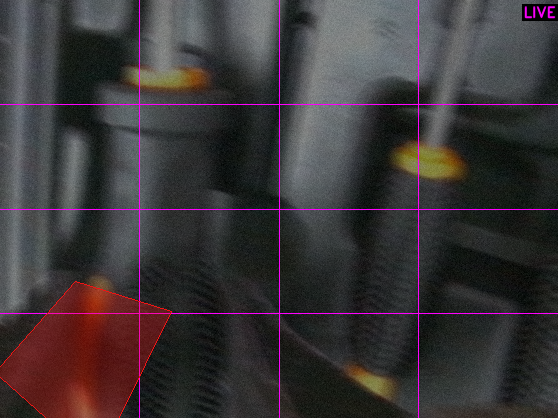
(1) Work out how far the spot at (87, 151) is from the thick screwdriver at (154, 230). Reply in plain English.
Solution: Straight-line distance, the spot at (87, 151) to the thick screwdriver at (154, 230): 41 mm.
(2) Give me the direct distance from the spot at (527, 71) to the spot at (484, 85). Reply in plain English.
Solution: The spot at (527, 71) and the spot at (484, 85) are 7 mm apart.
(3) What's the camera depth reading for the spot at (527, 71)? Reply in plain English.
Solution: The spot at (527, 71) has a depth from the camera of 116 mm.
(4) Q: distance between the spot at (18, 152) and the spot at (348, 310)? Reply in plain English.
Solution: The Euclidean distance from the spot at (18, 152) to the spot at (348, 310) measures 82 mm.
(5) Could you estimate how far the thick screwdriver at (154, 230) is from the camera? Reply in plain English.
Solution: The thick screwdriver at (154, 230) is at a depth of 122 mm.
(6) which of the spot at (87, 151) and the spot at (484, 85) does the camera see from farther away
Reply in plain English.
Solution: Ranking the spot at (87, 151) and the spot at (484, 85) by depth, the farther comes out as the spot at (87, 151).
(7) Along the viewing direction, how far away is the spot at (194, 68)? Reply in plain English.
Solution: The spot at (194, 68) has a depth from the camera of 133 mm.
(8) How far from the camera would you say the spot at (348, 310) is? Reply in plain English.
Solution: The spot at (348, 310) is at a depth of 139 mm.
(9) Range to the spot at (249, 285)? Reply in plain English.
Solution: The spot at (249, 285) has a depth from the camera of 136 mm.
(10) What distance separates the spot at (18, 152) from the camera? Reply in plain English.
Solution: The z-distance from the camera to the spot at (18, 152) is 150 mm.
